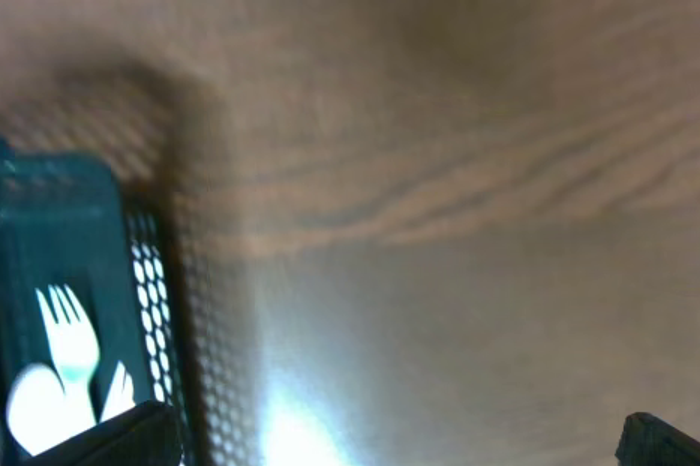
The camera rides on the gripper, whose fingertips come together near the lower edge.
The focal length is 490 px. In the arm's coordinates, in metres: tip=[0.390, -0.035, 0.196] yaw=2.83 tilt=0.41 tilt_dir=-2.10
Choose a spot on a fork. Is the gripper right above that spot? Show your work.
Fork: at (74, 343)
Spot straight below the gripper: (365, 315)
Offset right in the picture ≈ -0.168 m
Offset up in the picture ≈ -0.014 m
Picture right, in the arm's axes = (cos(yaw), sin(yaw)) = (cos(2.83), sin(2.83)) = (-0.952, 0.307)
Picture up, in the arm's axes = (-sin(yaw), cos(yaw)) = (-0.307, -0.952)
Move = offset right × picture right + offset up × picture up = -0.168 × (-0.952, 0.307) + (-0.014) × (-0.307, -0.952) = (0.164, -0.038) m
New position = tip + move = (0.390, -0.035) + (0.164, -0.038) = (0.554, -0.073) m
Length of the move = √(0.164² + (-0.038)²) = 0.168 m
Lined up (within 0.02 m)? 0.168 ≥ 0.02, so no
